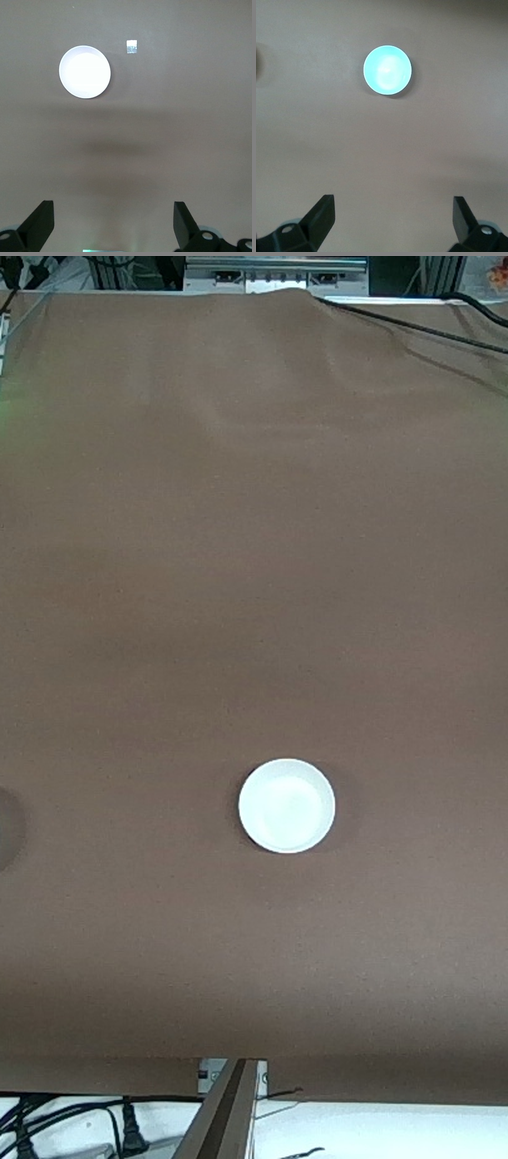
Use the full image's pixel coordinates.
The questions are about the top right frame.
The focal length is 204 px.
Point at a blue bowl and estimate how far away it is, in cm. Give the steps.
Pixel: (387, 69)
Opposite edges: (387, 45), (387, 94)
Apparent size = 94 - 45 = 49 px
Physical size ~ 12.0 cm
Depth = focal length * physical size / apparent size = 204 * 12.0 / 49 = 50.0 cm
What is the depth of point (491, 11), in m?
0.519
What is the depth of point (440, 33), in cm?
52.9
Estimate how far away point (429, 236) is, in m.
0.591
